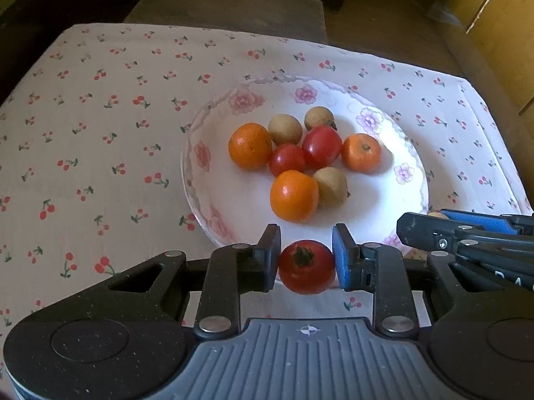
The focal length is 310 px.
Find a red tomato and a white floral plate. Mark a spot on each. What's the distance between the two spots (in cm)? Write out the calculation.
Red tomato: at (305, 261), depth ≈ 13.1 cm
White floral plate: at (229, 199), depth ≈ 21.1 cm
Gap across the image ≈ 5.6 cm
Depth gap = 21.1 - 13.1 = 8.0 cm
Distance = √(gap across the image² + depth gap²) = √(5.6² + 8.0²) = 9.8 cm
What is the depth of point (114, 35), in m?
0.291
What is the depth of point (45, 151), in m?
0.189
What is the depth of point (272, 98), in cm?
26.2
